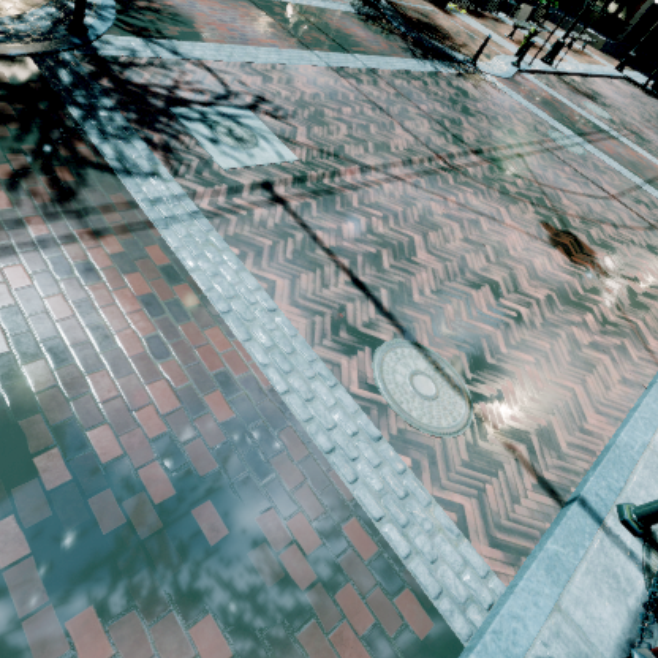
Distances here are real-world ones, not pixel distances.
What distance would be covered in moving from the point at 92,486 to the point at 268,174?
4.34m

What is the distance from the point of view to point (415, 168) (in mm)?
8202

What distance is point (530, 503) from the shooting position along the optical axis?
4.72 meters

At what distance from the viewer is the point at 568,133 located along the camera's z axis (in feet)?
44.6

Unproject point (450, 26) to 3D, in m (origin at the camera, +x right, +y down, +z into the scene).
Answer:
(4.03, -10.26, 16.67)

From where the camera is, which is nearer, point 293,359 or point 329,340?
point 293,359

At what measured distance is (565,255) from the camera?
8.40 metres

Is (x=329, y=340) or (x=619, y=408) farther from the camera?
(x=619, y=408)

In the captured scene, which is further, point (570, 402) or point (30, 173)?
point (570, 402)

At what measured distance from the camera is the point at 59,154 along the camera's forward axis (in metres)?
4.72

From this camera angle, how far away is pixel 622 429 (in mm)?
5802

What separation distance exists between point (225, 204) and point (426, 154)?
4.69 metres

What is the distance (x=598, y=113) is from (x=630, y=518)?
1602cm

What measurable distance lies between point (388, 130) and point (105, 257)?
620 cm

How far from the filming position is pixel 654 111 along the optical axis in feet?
70.5

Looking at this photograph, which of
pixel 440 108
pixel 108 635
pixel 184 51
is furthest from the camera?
pixel 440 108

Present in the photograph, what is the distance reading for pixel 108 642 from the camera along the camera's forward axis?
2.70m

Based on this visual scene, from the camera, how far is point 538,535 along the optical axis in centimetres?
454

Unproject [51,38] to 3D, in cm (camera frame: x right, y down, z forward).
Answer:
(-373, -390, 596)

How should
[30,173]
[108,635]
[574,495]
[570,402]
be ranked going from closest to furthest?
[108,635]
[30,173]
[574,495]
[570,402]

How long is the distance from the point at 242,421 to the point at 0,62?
5.20 meters

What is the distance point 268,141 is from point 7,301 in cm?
431

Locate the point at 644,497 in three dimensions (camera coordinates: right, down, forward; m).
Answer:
(2.78, 1.46, 5.21)
